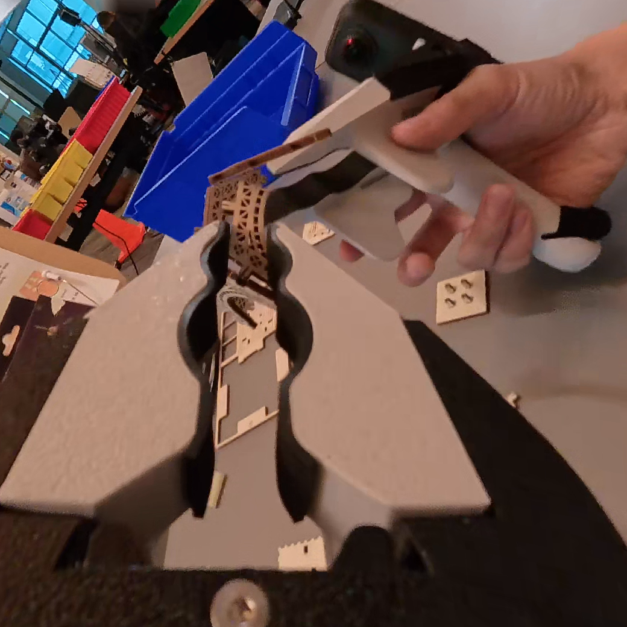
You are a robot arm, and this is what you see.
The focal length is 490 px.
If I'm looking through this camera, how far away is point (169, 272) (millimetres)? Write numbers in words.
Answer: one hundred six millimetres
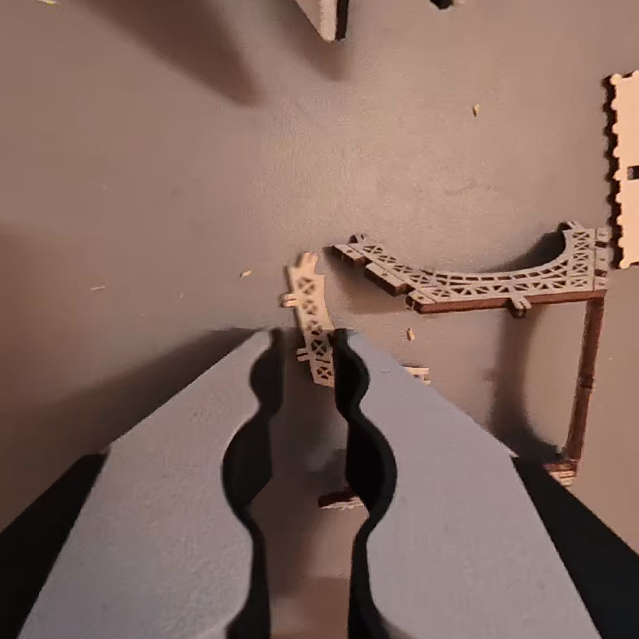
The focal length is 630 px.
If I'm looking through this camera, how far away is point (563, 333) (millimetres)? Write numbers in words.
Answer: one hundred sixty-nine millimetres
